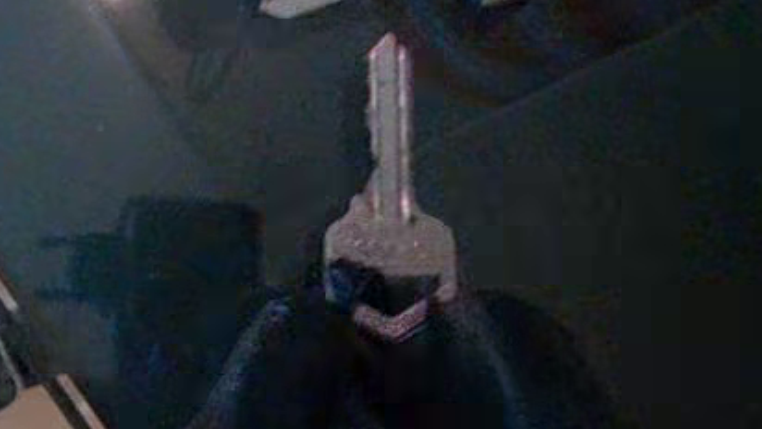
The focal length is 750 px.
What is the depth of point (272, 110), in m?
0.119
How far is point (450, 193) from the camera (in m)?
0.122
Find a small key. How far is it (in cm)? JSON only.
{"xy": [385, 235], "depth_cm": 11.7}
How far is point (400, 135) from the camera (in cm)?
11.7
